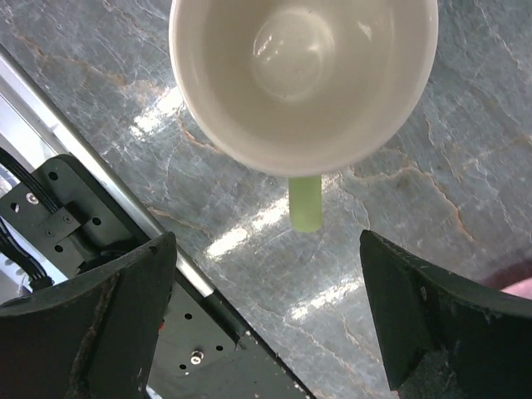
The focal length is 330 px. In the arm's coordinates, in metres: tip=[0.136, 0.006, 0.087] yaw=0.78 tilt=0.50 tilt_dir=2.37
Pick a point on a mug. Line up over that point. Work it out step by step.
Mug: pixel (298, 86)
Going straight down, the gripper lands at: (268, 187)
Gap right in the picture ~ 0.018 m
Gap up in the picture ~ 0.065 m
Picture right, in the arm's axes = (cos(yaw), sin(yaw)) = (cos(0.78), sin(0.78)) = (0.711, 0.703)
Picture up, in the arm's axes = (-sin(yaw), cos(yaw)) = (-0.703, 0.711)
Move = gap right * picture right + gap up * picture up = 0.018 * (0.711, 0.703) + 0.065 * (-0.703, 0.711) = (-0.033, 0.059) m
New position = tip + move = (0.136, 0.006) + (-0.033, 0.059) = (0.103, 0.065) m
Length of the move = sqrt((-0.033)**2 + 0.059**2) = 0.068 m
Lined up before moving (within 0.02 m)? 0.068 >= 0.02, so no
